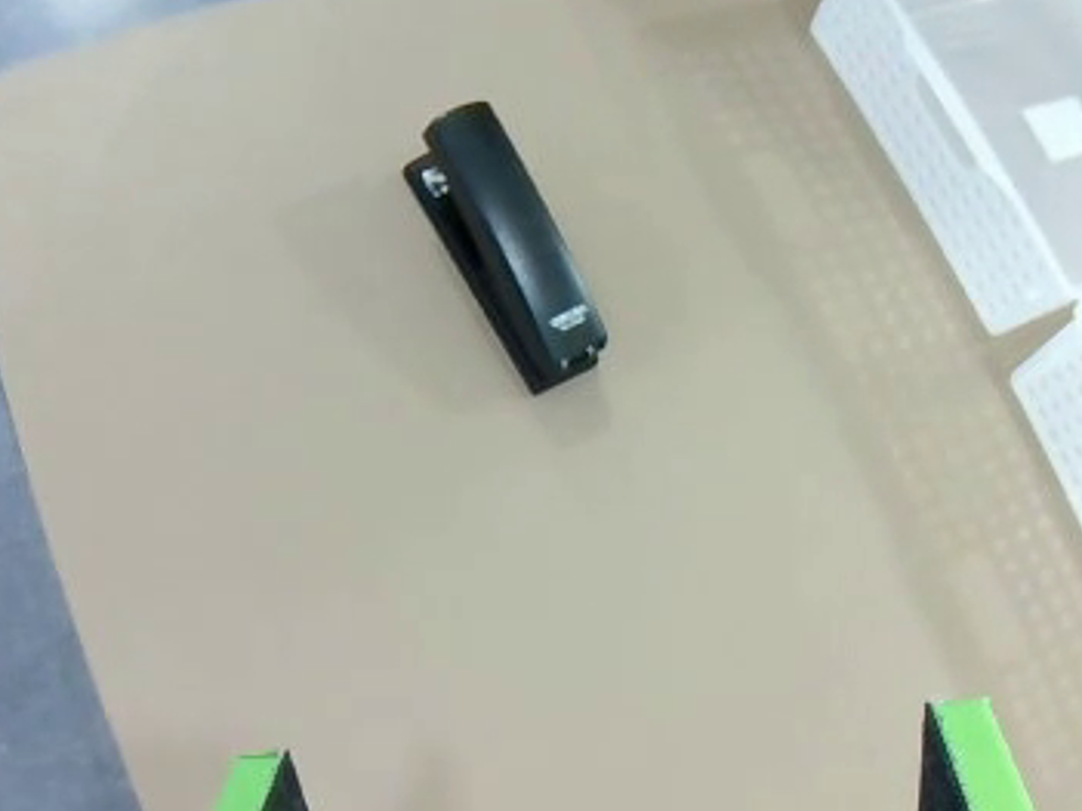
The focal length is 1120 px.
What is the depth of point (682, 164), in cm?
51.9
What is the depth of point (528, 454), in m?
0.462
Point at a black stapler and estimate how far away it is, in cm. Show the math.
Pixel: (470, 177)
Opposite edges: (436, 122), (578, 374)
Size in pixels = sqrt((578 - 436)^2 + (374 - 122)^2) = 289 px
True size: about 11.7 cm
Distance from the camera = focal length * true size / size in pixels = 1120 * 11.7 / 289 = 45.3 cm
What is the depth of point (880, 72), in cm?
51.6
